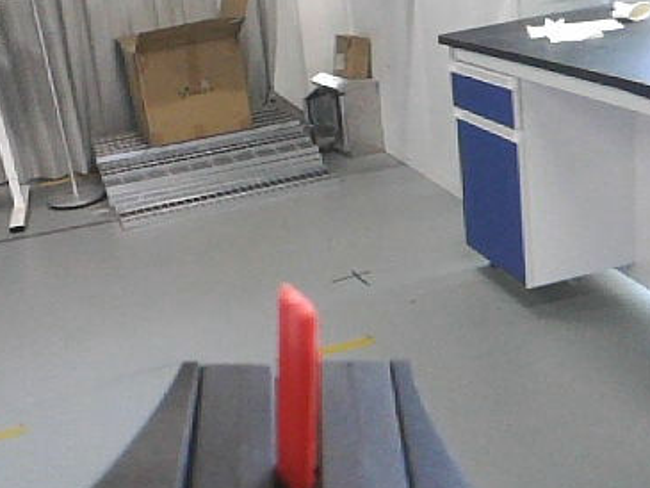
Tell me the distance from the camera to the surface at (184, 307). Answer in cm. No need to be exact. Say it as you would aloud.
two hundred eighty centimetres
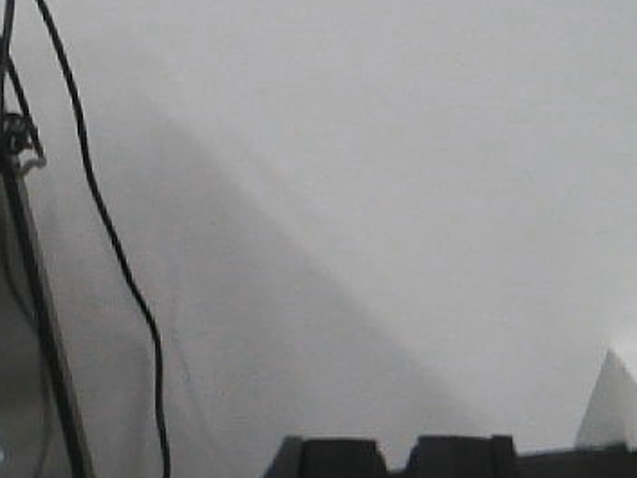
Tell me the distance from the camera to the surface at (352, 428). Answer in cm. No need to be exact. Say it as you would aloud.
ninety-seven centimetres
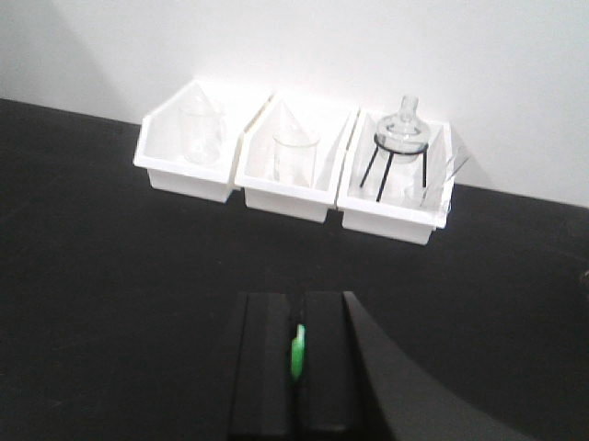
Tell me the distance from the camera to the surface at (92, 378). Answer in cm. No need to be exact. Say it as you would aloud.
forty-six centimetres
